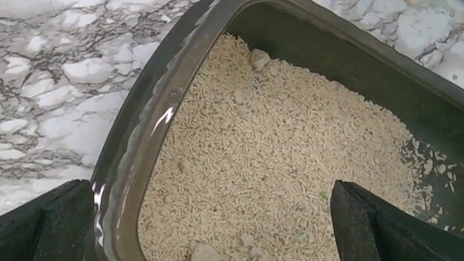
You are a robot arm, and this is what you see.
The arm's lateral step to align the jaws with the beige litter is 3.6 centimeters right.
